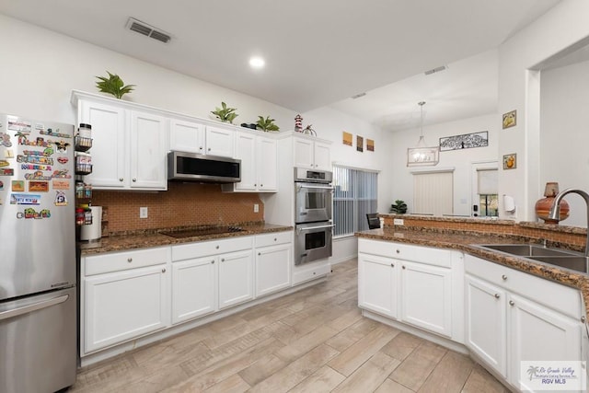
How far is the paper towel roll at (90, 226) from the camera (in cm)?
222.3
